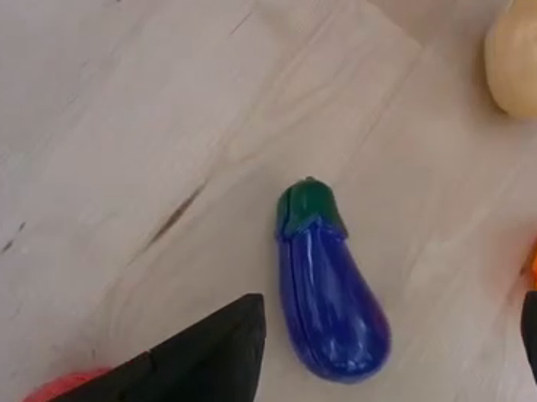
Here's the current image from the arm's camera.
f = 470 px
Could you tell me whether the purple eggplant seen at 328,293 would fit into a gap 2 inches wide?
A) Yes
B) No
A

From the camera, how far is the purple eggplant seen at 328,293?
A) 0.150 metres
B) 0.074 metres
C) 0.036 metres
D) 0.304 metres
A

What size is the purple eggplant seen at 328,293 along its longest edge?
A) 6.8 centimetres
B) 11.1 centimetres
A

